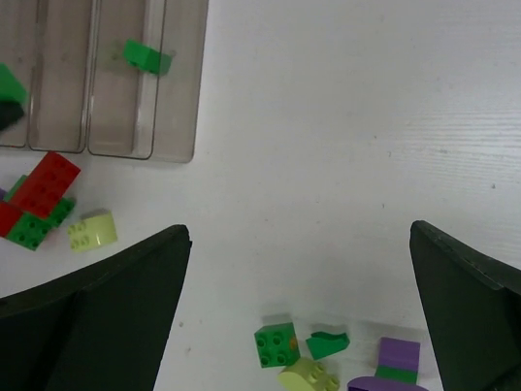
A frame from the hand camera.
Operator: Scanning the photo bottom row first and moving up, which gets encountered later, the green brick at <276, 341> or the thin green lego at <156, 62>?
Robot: the thin green lego
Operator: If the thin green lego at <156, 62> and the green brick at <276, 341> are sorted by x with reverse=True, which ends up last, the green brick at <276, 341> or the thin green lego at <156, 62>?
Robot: the thin green lego
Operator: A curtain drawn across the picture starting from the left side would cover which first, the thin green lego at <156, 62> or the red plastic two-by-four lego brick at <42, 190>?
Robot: the red plastic two-by-four lego brick
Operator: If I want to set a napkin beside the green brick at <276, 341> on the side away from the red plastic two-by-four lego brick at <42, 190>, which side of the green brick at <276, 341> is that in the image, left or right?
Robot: right
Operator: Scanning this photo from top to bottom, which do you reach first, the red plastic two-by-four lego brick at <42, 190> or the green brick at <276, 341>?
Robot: the red plastic two-by-four lego brick
